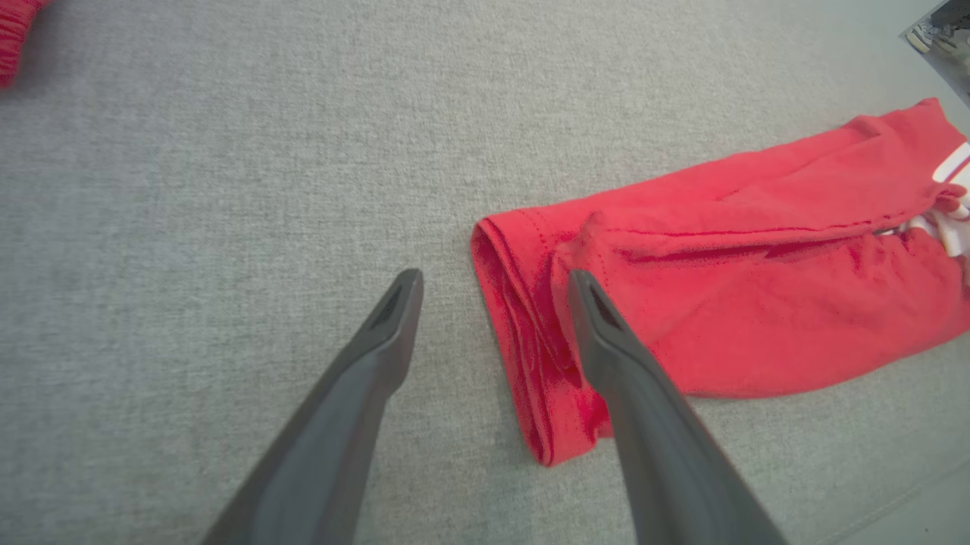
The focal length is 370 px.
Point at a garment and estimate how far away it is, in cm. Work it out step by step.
Pixel: (773, 300)
Edges: (709, 163), (775, 395)
Apparent size = sqrt((775 - 709)^2 + (395 - 163)^2) = 241 px
Actual size ≈ 11.1 cm
Depth = focal length * actual size / apparent size = 370 * 11.1 / 241 = 17.0 cm
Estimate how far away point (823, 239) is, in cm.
17.1
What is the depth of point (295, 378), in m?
0.114
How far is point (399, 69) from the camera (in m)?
0.163
